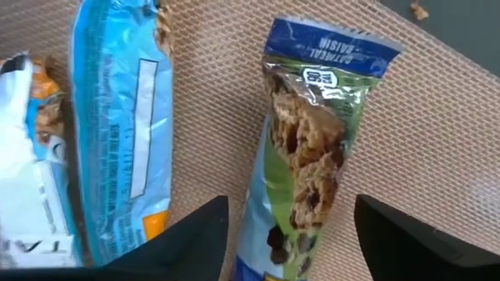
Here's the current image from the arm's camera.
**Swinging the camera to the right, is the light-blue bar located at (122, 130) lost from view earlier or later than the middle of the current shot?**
Earlier.

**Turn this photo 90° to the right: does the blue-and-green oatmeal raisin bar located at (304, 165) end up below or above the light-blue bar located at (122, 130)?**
Below.

